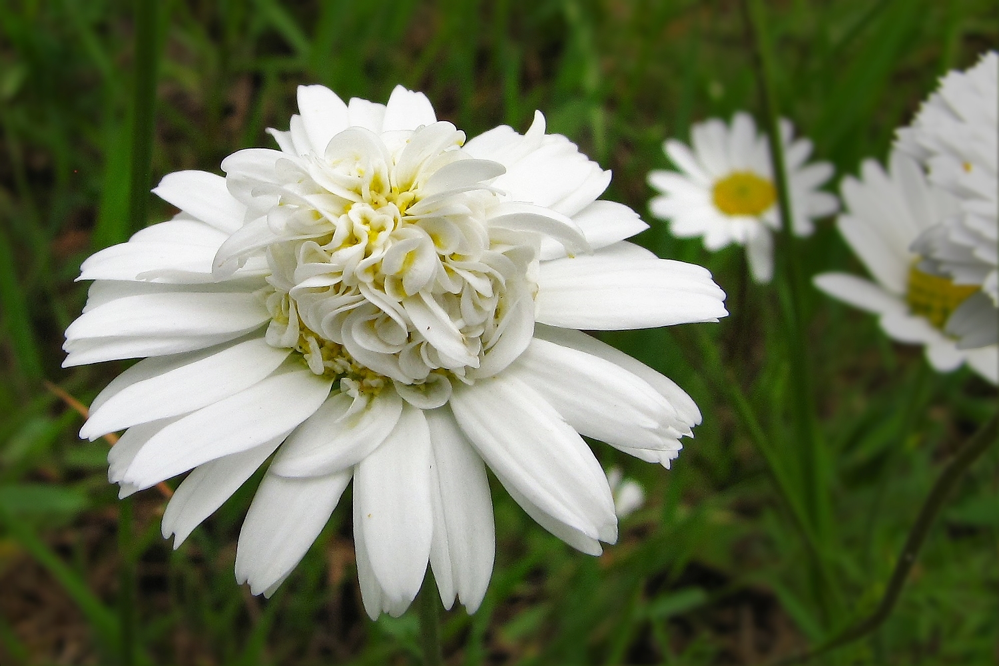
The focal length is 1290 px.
### Let me know whether the flower center at (395, 265) exceeds 1 centimetre in width. True or false?
true

### Measure the dry brown grass blade at (86, 414) to the flower center at (395, 265), straight line. No need to be exact. Spell it out.
four centimetres

### In this picture, how far from the camera is the white petal at (231, 425)? No need to be exact. Spell it out.
ten centimetres

### Tell me how far into the scene the dry brown grass blade at (86, 414) sits, measured from the camera. No need to be exact. Spell it out.
twelve centimetres

